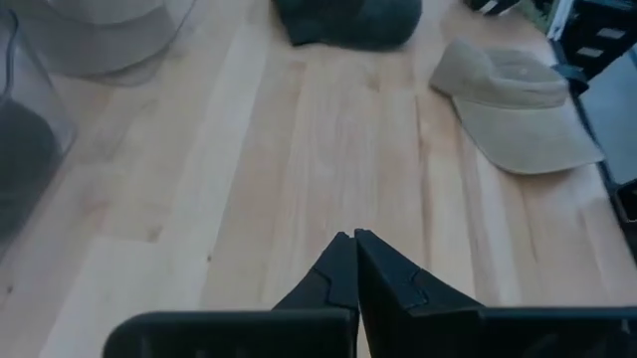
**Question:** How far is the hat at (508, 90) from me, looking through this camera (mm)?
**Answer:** approx. 369mm

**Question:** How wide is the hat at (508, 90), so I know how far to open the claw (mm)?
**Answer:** approx. 184mm

